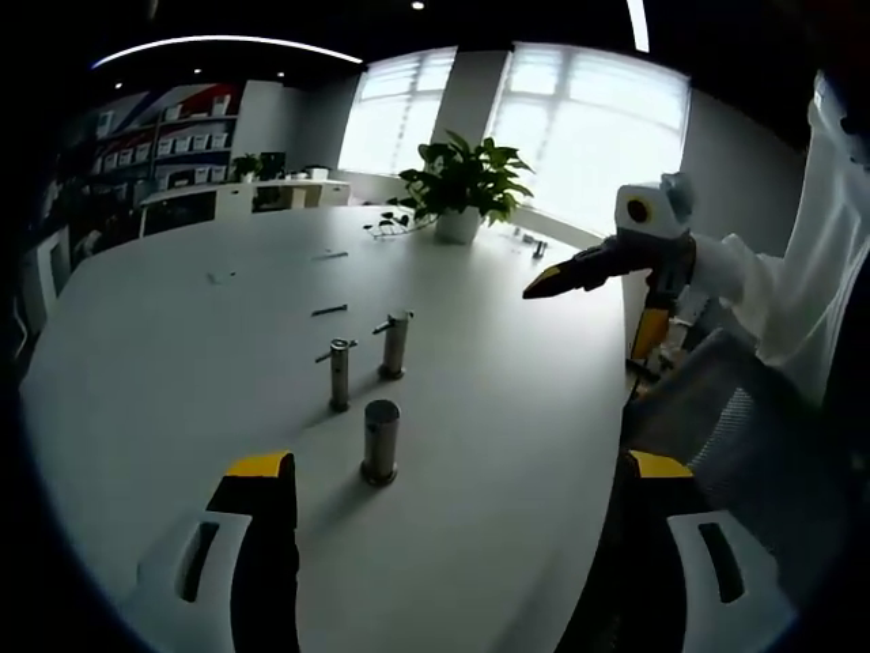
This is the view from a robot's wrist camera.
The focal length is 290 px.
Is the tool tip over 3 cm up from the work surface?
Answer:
yep
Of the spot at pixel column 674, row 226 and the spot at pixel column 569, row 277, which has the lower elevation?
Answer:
the spot at pixel column 569, row 277
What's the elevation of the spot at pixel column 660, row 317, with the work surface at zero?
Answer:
14.4 cm
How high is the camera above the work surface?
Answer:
18.4 cm
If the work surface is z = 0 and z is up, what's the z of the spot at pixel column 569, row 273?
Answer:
13.0 cm
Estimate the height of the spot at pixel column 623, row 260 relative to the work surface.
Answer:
16.5 cm
